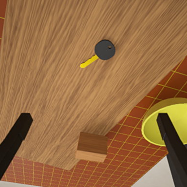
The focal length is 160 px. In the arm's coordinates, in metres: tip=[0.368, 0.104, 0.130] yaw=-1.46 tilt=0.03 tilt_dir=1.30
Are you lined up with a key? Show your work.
Key: pixel (101, 52)
Where the gripper would land: (101, 55)
Offset right in the image ≈ 0.000 m
Offset up in the image ≈ 0.005 m
Image right, in the arm's axes = (cos(yaw), sin(yaw)) = (cos(-1.46), sin(-1.46)) = (0.111, -0.994)
Image up, in the arm's axes = (-sin(yaw), cos(yaw)) = (0.994, 0.111)
Move = offset right · image right + offset up · image up = 0.000 · (0.111, -0.994) + 0.005 · (0.994, 0.111) = (0.005, 0.001) m
Target = tip + move = (0.368, 0.104) + (0.005, 0.001) = (0.373, 0.105) m
Distance to move = √(0.005² + 0.001²) = 0.005 m
Lined up (within 0.02 m)? 0.005 < 0.02, so yes
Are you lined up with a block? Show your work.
Block: pixel (91, 147)
Where the gripper would land: (101, 55)
Offset right in the image ≈ -0.023 m
Offset up in the image ≈ -0.182 m
Image right, in the arm's axes = (cos(yaw), sin(yaw)) = (cos(-1.46), sin(-1.46)) = (0.111, -0.994)
Image up, in the arm's axes = (-sin(yaw), cos(yaw)) = (0.994, 0.111)
Move = offset right · image right + offset up · image up = -0.023 · (0.111, -0.994) + (-0.182) · (0.994, 0.111) = (-0.183, 0.003) m
Target = tip + move = (0.368, 0.104) + (-0.183, 0.003) = (0.185, 0.107) m
Distance to move = √((-0.183)² + 0.003²) = 0.183 m
Lined up (within 0.02 m)? 0.183 ≥ 0.02, so no
